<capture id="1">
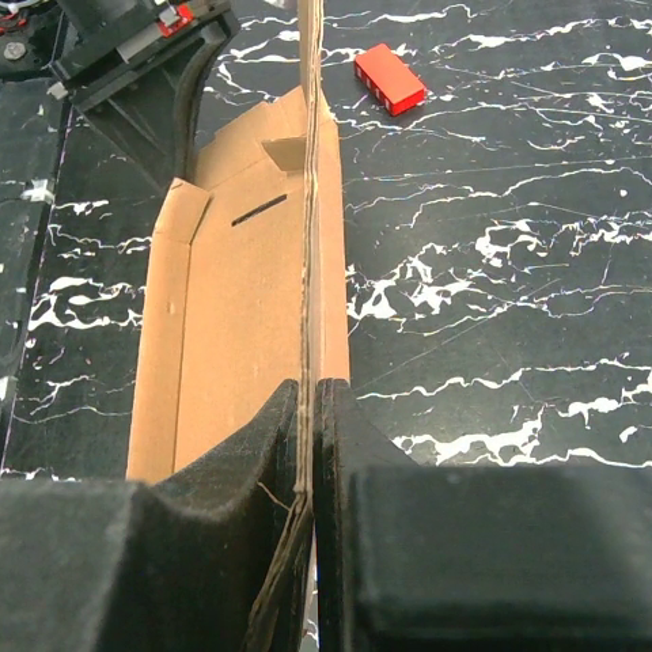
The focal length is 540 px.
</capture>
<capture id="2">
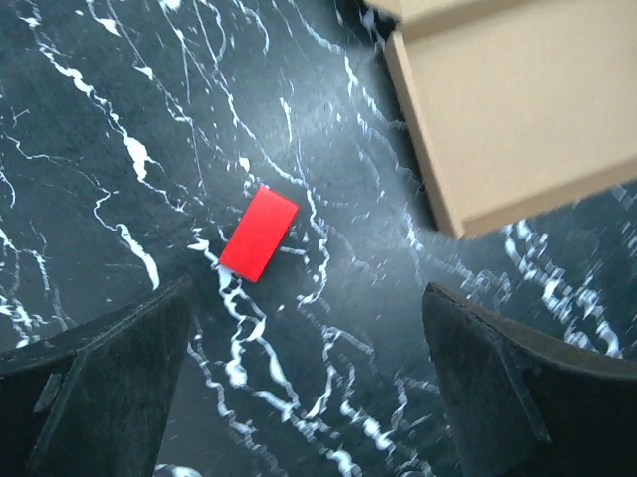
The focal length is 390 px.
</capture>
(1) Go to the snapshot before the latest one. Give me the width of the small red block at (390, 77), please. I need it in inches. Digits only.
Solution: 1.3
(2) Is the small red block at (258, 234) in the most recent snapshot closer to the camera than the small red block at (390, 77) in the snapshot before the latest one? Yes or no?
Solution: Yes
